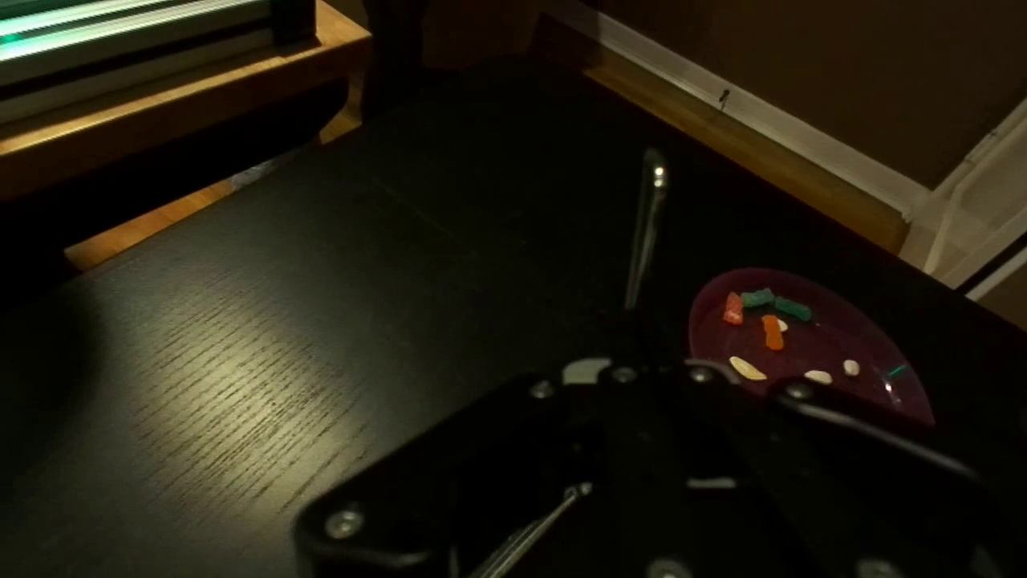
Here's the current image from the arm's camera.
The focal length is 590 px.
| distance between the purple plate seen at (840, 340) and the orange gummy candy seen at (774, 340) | 6.6 cm |
